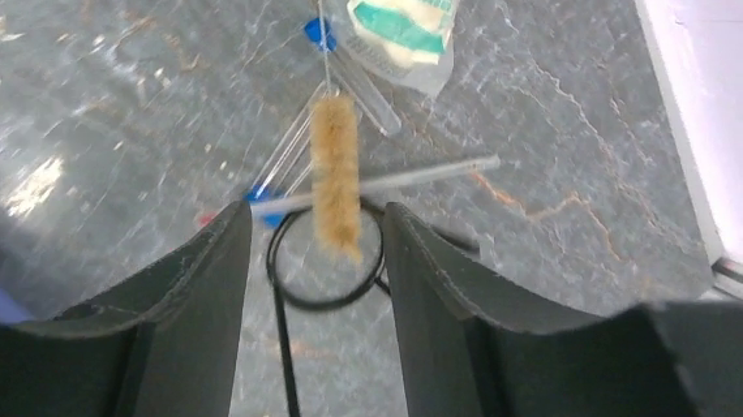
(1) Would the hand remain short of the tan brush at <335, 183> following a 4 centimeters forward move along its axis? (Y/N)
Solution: Y.
